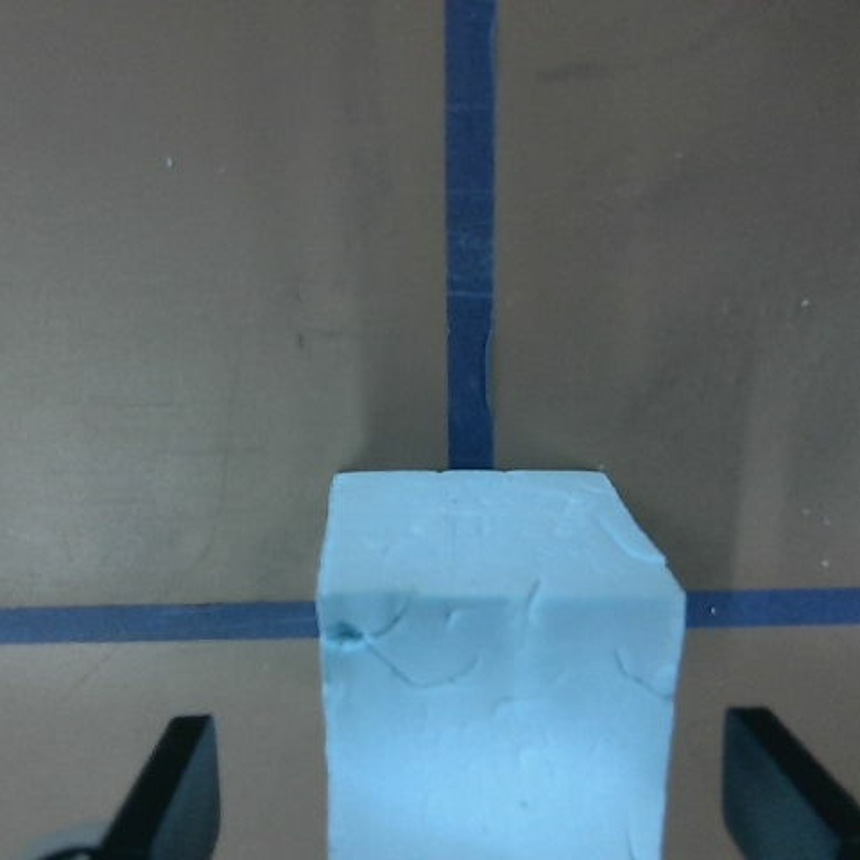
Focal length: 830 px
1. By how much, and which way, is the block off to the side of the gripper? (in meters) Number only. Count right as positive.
0.004
